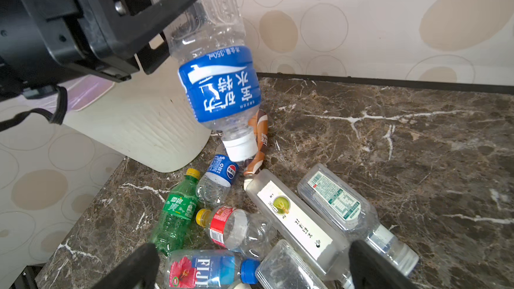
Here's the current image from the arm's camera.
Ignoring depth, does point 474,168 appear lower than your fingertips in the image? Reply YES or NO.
NO.
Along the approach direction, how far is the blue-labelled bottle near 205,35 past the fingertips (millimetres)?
I'd say 108mm.
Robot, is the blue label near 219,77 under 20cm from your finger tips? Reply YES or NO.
YES
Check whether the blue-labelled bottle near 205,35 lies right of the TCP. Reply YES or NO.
NO
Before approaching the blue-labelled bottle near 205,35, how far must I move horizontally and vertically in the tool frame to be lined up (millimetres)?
The gripper should go 35mm left and 85mm up.
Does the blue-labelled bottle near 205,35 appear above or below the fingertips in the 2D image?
The blue-labelled bottle near 205,35 appears above the fingertips in the 2D image.
